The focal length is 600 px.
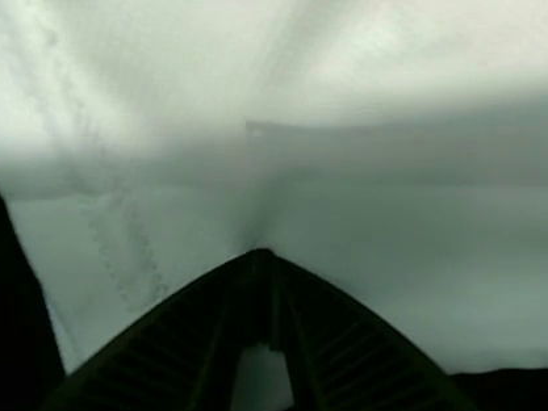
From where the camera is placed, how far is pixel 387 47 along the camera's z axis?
4.57 inches

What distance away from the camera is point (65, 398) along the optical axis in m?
0.087

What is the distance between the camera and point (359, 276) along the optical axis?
5.35 inches

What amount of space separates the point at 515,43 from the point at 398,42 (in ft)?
0.076

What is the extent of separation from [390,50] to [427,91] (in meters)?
0.011

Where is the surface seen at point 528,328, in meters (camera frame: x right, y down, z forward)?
(0.058, 0.028, 0.135)

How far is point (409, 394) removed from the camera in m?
0.084

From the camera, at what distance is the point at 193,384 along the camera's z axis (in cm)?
8.9

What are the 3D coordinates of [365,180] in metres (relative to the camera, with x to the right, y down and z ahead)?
(0.020, -0.005, 0.126)

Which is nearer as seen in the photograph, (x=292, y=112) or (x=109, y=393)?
(x=109, y=393)

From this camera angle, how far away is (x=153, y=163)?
127mm

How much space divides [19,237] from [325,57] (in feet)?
0.256

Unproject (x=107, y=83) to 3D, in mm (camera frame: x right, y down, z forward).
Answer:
(-34, -25, 123)

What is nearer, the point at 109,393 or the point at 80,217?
the point at 109,393

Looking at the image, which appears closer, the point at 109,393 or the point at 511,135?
the point at 109,393

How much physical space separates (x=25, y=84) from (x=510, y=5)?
0.097 meters

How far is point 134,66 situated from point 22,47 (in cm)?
2.2

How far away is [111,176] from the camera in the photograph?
128mm

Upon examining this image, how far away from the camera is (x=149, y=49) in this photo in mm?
120

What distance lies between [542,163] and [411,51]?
0.121 ft

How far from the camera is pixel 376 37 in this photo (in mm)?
116
